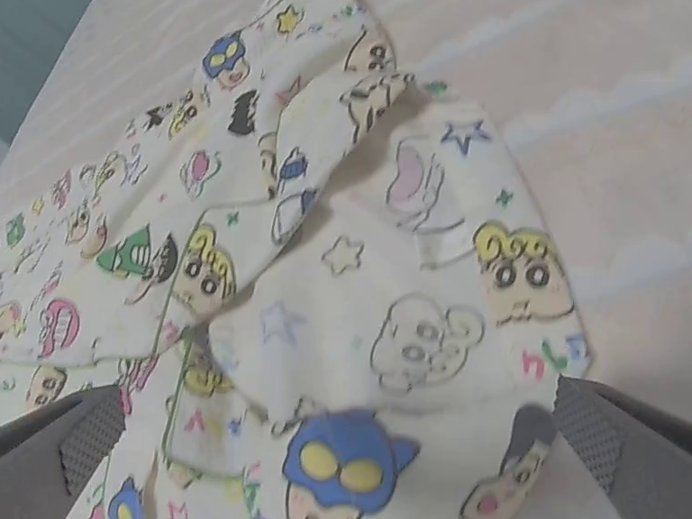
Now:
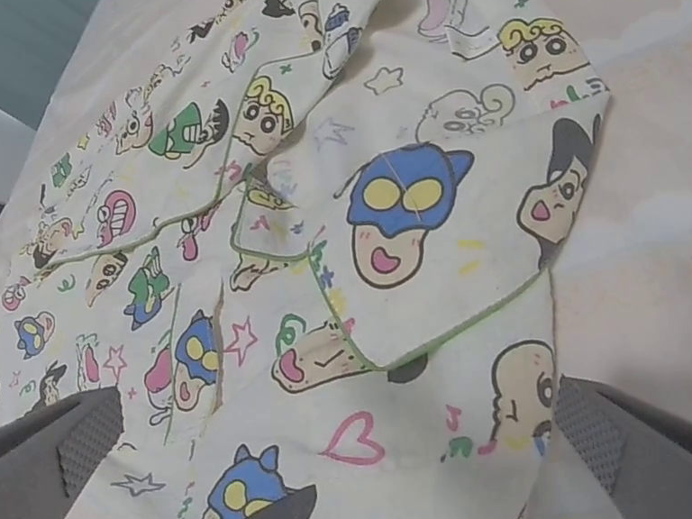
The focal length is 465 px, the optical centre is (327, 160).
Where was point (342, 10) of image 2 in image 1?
[301, 159]
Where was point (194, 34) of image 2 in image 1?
[152, 122]
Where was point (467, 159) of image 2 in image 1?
[412, 448]
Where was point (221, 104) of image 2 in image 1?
[170, 240]
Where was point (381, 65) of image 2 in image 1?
[341, 232]
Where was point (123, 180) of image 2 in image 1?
[69, 286]
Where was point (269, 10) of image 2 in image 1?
[234, 125]
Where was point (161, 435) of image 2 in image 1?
out of view
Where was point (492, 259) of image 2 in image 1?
out of view
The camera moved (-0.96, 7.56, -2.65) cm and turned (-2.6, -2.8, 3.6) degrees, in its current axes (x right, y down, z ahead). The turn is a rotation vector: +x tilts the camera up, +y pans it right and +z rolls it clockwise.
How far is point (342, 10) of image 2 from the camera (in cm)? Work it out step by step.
In image 1: (301, 159)
Lens distortion: small
Without the rotation = (301, 159) rotated by (2.6, 2.8, -3.6) degrees = (323, 139)
Parallax in y = 139 − 10 = 129 px
Pixels from centre = 139 − 160 = -21 px
Depth = (focal length × move down − pixels from centre × move ahead) / parallax = (465 × 7.56 − (-21) × (-2.65)) / 129 = (3515.4 − 55.65) / 129 = 3459.75 / 129 = 26.8 cm
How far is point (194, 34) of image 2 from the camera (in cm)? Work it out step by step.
In image 1: (152, 122)
Lens distortion: small
Without the rotation = (152, 122) rotated by (2.6, 2.8, -3.6) degrees = (174, 112)
Parallax in y = 112 − 34 = 78 px
Pixels from centre = 112 − 160 = -48 px
Depth = (focal length × move down − pixels from centre × move ahead) / parallax = (465 × 7.56 − (-48) × (-2.65)) / 78 = (3515.4 − 127.2) / 78 = 3388.2 / 78 = 43.4 cm
